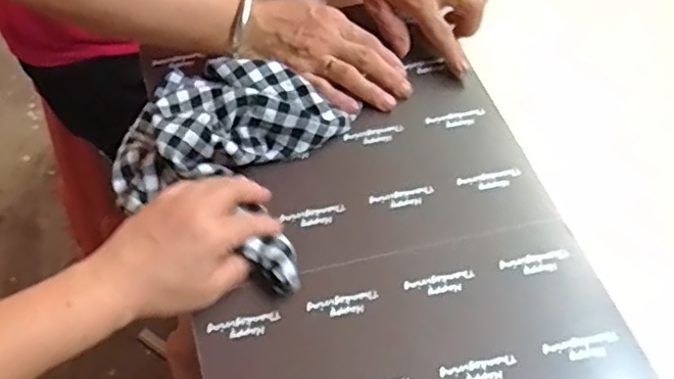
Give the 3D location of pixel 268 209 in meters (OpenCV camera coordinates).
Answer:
(-0.060, 0.018, 0.537)

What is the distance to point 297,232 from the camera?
1.733ft

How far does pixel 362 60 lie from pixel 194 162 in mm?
195

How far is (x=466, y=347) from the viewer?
0.480 m

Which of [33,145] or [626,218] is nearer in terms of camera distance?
[626,218]

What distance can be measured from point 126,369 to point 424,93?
0.824 m

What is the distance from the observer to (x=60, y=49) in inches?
29.83

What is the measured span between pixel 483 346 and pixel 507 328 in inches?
0.97

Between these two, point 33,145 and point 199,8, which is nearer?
point 199,8

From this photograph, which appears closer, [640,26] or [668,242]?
[668,242]

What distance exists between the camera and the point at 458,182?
0.574m

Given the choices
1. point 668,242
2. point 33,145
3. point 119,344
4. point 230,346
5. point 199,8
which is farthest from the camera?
point 33,145

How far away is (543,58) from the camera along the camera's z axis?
768 millimetres

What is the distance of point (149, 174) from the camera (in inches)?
20.27

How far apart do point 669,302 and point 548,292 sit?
0.198 m

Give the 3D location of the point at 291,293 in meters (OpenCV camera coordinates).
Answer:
(-0.036, 0.080, 0.488)

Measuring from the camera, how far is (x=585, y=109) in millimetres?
755

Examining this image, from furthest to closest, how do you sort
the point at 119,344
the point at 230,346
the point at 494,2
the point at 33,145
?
the point at 33,145
the point at 119,344
the point at 494,2
the point at 230,346

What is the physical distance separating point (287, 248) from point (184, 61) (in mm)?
260

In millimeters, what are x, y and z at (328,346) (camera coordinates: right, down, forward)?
(-8, 116, 471)

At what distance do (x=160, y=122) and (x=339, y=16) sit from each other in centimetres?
21.5

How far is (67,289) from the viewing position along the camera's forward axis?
400 millimetres

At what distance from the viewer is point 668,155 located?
2.412 feet
